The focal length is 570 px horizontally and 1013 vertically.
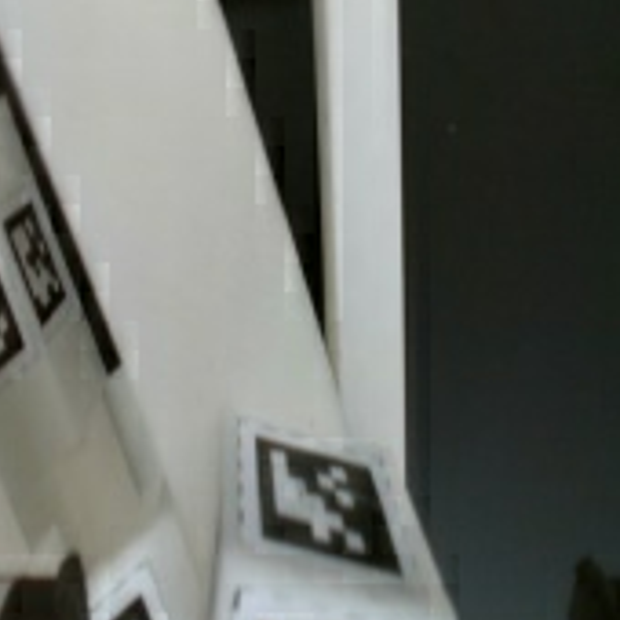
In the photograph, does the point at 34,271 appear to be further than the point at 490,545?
No

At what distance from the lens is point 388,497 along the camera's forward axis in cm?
9.3

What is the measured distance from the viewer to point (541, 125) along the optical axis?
0.21 meters

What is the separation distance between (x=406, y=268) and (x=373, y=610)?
140 mm

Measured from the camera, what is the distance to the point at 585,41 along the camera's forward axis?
20.4 cm

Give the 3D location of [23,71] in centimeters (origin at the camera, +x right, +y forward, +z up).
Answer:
(-4.4, 8.8, 2.1)

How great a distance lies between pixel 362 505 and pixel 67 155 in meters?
0.06

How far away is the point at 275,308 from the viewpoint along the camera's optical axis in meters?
0.10

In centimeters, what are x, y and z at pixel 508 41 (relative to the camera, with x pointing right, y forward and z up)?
(6.8, 20.1, 5.2)

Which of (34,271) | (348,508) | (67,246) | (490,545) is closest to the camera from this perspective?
(348,508)

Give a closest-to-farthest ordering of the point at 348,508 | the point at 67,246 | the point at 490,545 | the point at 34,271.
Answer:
the point at 348,508, the point at 34,271, the point at 67,246, the point at 490,545

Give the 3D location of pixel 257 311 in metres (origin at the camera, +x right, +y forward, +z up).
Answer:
(-0.009, 0.098, 0.000)

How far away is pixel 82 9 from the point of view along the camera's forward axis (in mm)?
88

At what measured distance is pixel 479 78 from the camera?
0.20 metres

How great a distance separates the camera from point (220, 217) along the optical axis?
0.311 feet

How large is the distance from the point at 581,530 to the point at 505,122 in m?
0.10

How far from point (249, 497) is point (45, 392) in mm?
108

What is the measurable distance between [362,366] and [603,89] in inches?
4.16

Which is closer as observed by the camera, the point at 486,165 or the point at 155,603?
the point at 155,603

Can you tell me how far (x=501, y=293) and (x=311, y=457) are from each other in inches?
5.42

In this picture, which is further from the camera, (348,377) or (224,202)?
(348,377)

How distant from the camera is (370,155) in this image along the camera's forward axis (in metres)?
0.17

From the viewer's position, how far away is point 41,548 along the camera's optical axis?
13.2 centimetres
